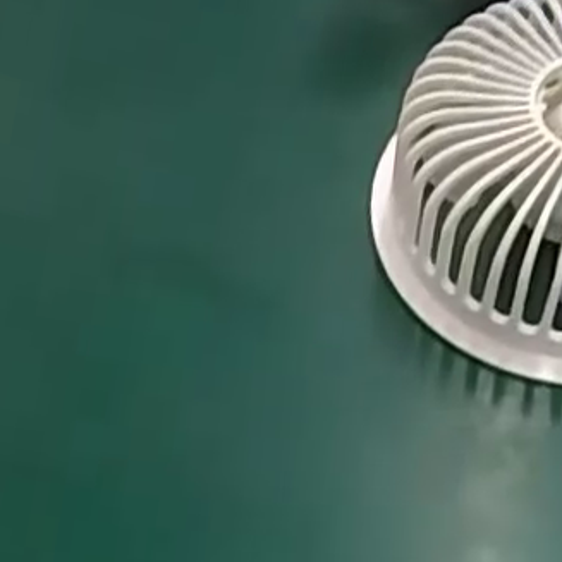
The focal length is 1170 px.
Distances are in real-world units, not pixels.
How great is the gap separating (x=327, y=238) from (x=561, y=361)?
0.06 m

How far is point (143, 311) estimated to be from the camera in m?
0.28

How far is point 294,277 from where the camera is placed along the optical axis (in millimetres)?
282

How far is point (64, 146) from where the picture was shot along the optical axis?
0.30 m

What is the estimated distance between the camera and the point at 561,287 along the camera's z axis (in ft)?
0.81

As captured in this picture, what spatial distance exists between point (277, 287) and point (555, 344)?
0.07 metres

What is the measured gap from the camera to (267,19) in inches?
12.35

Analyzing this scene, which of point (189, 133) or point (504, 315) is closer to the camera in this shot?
point (504, 315)

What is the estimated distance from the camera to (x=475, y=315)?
256mm

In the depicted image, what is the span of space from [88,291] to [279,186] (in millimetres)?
55

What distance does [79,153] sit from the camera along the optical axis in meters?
0.30

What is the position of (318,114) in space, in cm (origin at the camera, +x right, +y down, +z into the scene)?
(1.0, -4.3, 30.1)

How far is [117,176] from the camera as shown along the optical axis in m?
0.30

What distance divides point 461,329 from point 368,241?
0.03 m

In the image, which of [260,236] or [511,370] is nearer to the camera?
[511,370]

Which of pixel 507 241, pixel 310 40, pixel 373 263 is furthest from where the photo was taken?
pixel 310 40

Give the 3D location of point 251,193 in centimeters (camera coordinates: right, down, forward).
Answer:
(-0.7, -2.2, 29.5)

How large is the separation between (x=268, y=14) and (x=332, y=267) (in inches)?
3.10

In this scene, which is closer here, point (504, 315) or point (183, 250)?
point (504, 315)

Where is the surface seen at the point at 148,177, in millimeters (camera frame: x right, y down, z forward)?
(-34, -26, 298)

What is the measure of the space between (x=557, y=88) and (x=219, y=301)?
0.09m

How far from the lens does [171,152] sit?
30.0 cm

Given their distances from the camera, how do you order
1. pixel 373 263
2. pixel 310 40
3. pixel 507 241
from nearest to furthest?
pixel 507 241, pixel 373 263, pixel 310 40
